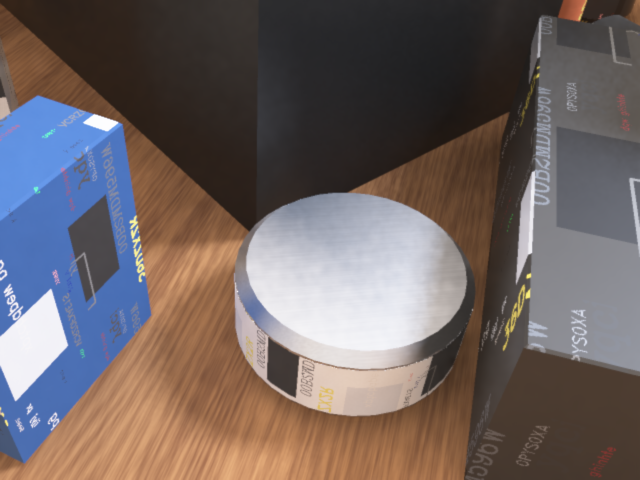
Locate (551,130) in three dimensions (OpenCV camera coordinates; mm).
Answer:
(83, -39, 240)

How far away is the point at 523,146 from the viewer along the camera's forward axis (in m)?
0.260

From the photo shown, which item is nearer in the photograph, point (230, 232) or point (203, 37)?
point (203, 37)

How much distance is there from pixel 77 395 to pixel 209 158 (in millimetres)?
117

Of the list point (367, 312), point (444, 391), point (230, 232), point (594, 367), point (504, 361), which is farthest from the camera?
point (230, 232)

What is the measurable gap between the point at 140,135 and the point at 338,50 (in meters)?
0.130

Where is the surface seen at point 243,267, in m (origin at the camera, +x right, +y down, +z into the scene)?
(-0.026, 0.009, 0.229)

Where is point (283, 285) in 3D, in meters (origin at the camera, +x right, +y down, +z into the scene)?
(-0.012, 0.015, 0.223)

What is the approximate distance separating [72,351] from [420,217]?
0.431 feet

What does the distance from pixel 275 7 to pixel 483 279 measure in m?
0.139

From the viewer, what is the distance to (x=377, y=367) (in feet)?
0.675

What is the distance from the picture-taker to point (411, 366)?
8.26 inches

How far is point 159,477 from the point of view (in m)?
0.208

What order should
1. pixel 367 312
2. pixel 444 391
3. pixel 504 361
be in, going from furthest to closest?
1. pixel 444 391
2. pixel 367 312
3. pixel 504 361

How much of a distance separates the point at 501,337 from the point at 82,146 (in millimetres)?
135

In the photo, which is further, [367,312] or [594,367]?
[367,312]

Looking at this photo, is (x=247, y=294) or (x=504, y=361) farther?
(x=247, y=294)

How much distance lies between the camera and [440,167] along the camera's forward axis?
338mm

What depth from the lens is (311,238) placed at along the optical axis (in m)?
0.241

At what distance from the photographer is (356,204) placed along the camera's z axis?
25.7 cm

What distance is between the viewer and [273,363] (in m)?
0.219

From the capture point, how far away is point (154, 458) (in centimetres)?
21.2

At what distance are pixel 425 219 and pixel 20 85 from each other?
0.245 metres
